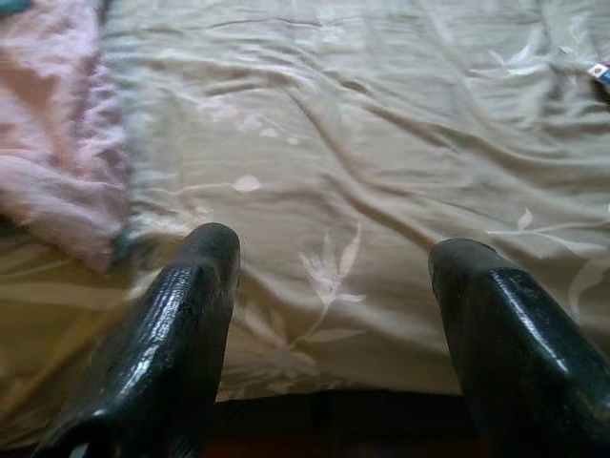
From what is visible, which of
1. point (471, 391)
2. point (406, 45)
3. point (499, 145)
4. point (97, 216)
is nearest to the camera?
point (471, 391)

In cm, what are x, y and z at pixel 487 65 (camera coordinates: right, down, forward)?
(19.7, -17.4, 40.8)

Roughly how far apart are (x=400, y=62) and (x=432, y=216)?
0.21 metres

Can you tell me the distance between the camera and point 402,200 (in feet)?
1.00

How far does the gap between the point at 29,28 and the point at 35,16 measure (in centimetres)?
1.8

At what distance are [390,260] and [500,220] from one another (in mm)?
93

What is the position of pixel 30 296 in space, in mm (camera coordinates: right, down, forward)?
(-193, 49, 270)

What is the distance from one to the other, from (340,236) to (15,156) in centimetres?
24.0

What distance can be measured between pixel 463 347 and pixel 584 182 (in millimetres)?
304

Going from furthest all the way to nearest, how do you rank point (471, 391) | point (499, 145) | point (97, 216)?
point (499, 145) > point (97, 216) > point (471, 391)

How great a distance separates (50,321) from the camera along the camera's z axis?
26.8cm

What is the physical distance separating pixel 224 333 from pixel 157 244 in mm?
215

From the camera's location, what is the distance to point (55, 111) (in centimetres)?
30.0

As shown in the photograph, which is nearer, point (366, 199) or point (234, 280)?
point (234, 280)

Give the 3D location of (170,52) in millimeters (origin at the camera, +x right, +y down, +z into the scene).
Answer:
(-150, -194, 424)

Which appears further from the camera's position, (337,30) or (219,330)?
(337,30)

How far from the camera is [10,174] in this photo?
0.798 feet

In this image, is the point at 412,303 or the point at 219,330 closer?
the point at 219,330

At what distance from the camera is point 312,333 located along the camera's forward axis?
0.27 metres

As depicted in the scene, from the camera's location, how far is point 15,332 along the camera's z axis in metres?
0.27

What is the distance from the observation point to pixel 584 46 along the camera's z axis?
0.42 meters

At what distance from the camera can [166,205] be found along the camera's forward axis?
0.30 m

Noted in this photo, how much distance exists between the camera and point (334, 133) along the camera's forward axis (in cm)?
35.1
